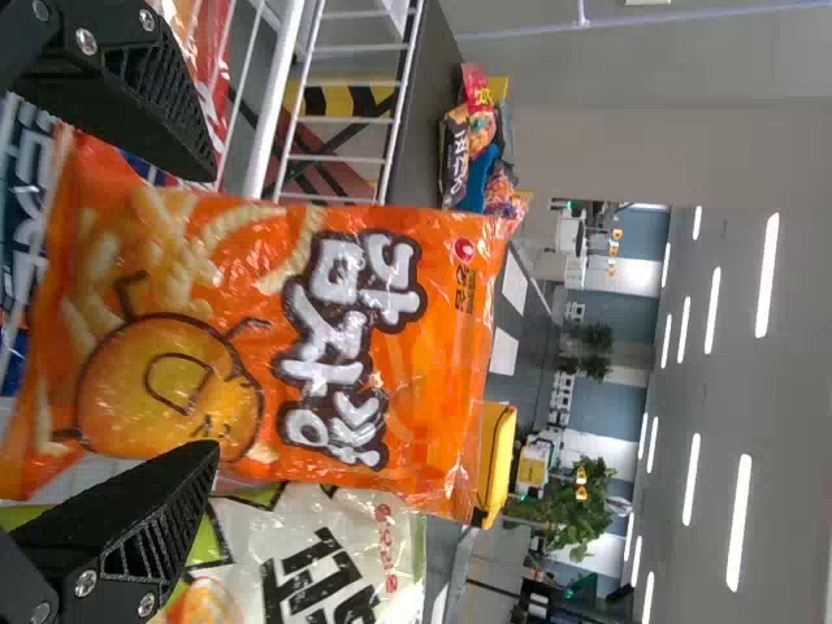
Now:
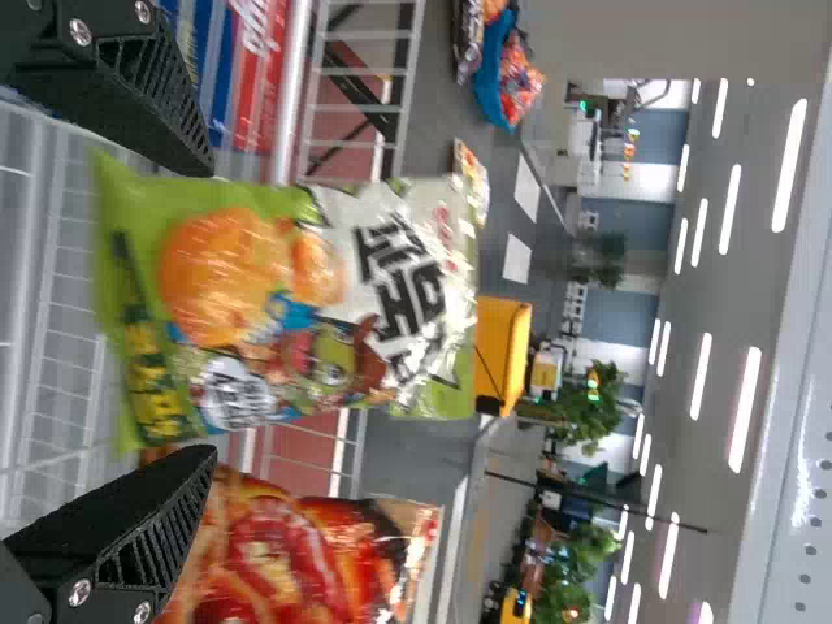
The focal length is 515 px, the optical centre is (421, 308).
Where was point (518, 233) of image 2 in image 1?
[505, 326]
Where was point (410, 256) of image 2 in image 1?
[335, 586]
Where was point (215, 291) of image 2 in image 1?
out of view
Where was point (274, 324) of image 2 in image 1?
out of view
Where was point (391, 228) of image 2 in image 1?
[316, 552]
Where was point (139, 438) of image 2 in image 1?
out of view
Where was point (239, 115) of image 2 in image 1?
hidden
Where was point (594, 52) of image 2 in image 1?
[578, 177]
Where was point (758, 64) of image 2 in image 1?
[734, 196]
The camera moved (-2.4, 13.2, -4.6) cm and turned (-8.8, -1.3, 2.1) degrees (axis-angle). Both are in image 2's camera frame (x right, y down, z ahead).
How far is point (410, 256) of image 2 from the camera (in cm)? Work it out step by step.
Same point in image 1: (335, 586)
Lens distortion: small
Corrected for the turn = (335, 586) rotated by (8.8, 1.3, -2.1) degrees = (360, 493)
Shift in y = 493 - 256 = 237 px
Pixels from centre = 493 - 308 = 185 px
Depth = (focal length * move down - pixels from centre * move ahead) / shift = (515 * 13.2 - 185 * (-4.6)) / 237 = (6798 - (-851)) / 237 = 7649 / 237 = 32.3 cm
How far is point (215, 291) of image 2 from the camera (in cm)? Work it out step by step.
Same point in image 1: out of view, so can't triangulate
Estimated depth ≈ 26.2 cm
